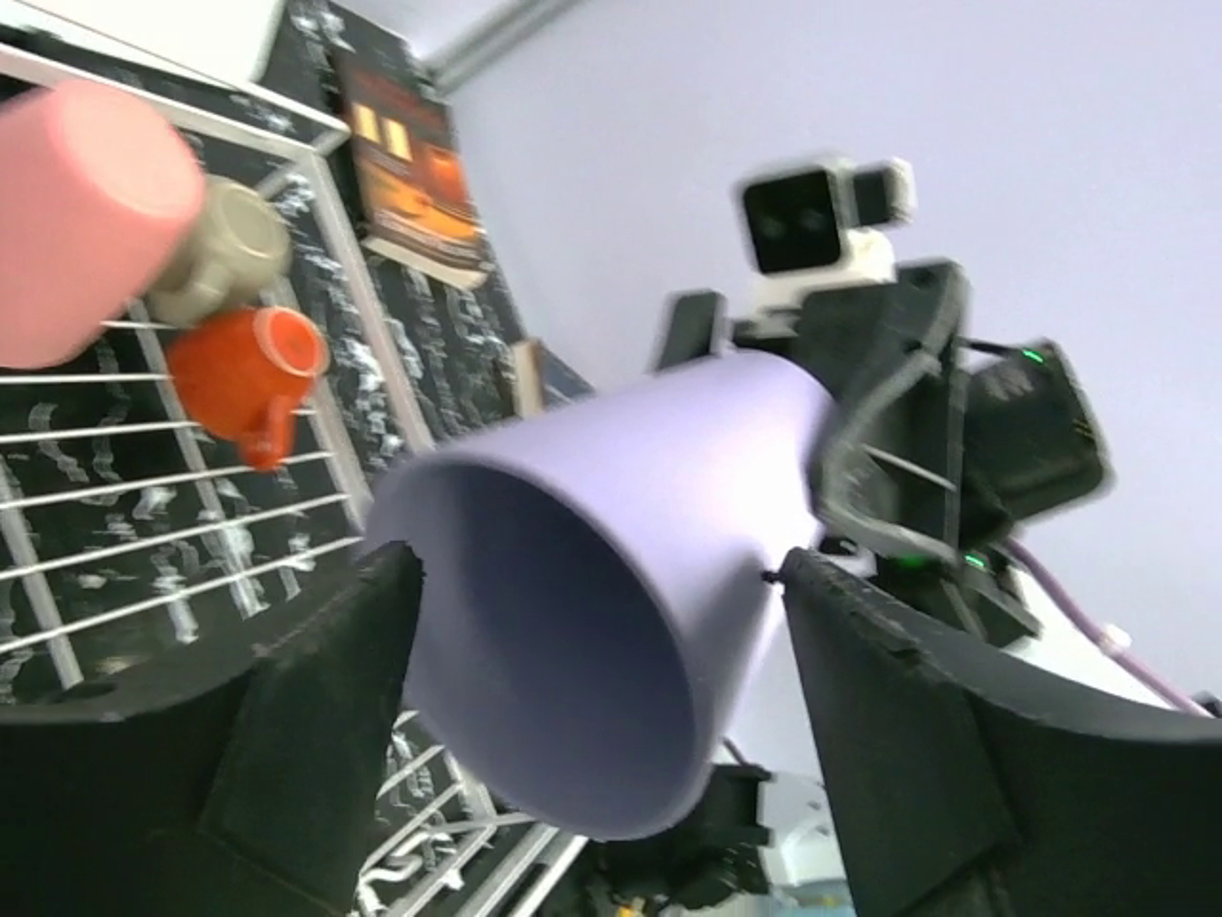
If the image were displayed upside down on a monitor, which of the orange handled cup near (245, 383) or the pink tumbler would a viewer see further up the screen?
the orange handled cup
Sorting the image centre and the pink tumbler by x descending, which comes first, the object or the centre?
the centre
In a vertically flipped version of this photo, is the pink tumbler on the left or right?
left
